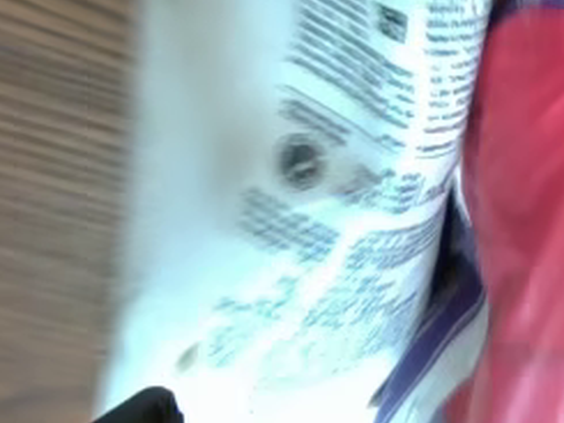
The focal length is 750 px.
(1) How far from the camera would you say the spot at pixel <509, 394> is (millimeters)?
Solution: about 106 millimeters
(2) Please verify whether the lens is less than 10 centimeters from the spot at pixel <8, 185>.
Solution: no
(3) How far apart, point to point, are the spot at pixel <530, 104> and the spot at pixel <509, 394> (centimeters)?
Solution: about 4.3 centimeters
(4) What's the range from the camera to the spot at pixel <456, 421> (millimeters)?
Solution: about 118 millimeters
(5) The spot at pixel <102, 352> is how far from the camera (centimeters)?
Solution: about 20.1 centimeters
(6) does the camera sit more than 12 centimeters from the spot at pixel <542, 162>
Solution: no
